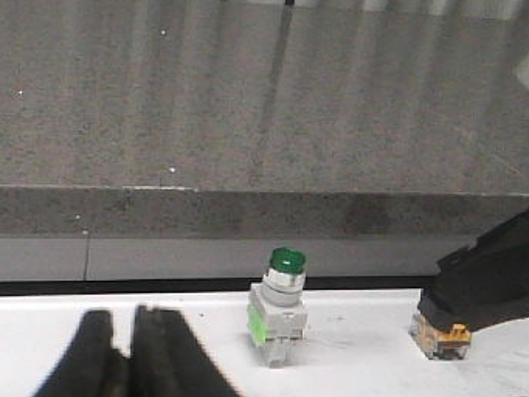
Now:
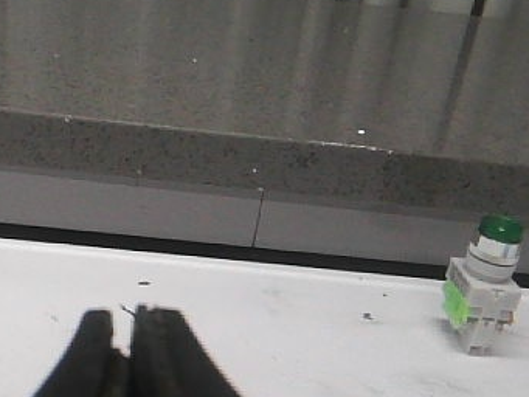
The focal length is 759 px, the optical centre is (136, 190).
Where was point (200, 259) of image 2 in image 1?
[35, 299]
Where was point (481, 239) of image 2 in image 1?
[272, 271]
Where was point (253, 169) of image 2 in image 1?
[77, 216]
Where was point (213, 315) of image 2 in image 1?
[46, 360]
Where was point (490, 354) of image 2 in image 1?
[287, 365]
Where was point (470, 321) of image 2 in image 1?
[268, 341]
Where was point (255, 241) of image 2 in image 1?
[86, 275]
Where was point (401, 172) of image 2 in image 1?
[208, 206]
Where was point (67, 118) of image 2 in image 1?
out of view
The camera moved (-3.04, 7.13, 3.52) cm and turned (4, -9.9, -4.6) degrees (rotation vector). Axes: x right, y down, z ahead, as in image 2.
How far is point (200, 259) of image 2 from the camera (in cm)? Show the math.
Match in image 1: (35, 299)
Lens distortion: small
With the camera's turn undone = (35, 299) rotated by (-4, 9.9, 4.6) degrees = (156, 349)
Disparity in y = 349 − 259 = 90 px
Pixels from centre = 349 − 190 = 159 px
Depth = (focal length × move down − pixels from centre × move ahead) ÷ disparity = (759 × 7.13 − 159 × 3.52) ÷ 90 = (5411.67 − 559.68) ÷ 90 = 4851.99 ÷ 90 = 53.9 cm
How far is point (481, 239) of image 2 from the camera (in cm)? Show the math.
Match in image 1: (272, 271)
Lens distortion: small
With the camera's turn undone = (272, 271) rotated by (-4, 9.9, 4.6) degrees = (406, 347)
Disparity in y = 347 − 239 = 108 px
Pixels from centre = 347 − 190 = 157 px
Depth = (focal length × move down − pixels from centre × move ahead) ÷ disparity = (759 × 7.13 − 157 × 3.52) ÷ 108 = (5411.67 − 552.64) ÷ 108 = 4859.03 ÷ 108 = 45.0 cm
